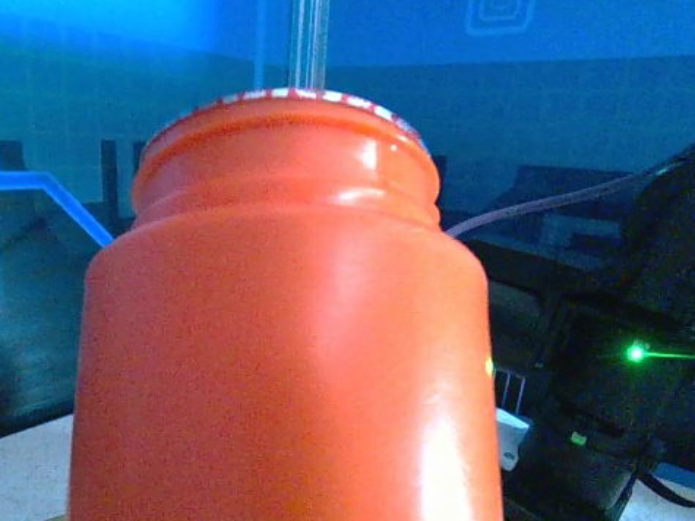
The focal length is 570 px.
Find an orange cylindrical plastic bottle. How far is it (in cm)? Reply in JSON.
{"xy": [287, 517], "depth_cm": 5.0}
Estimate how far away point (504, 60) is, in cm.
64.7
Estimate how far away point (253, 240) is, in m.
0.056
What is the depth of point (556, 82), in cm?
61.8
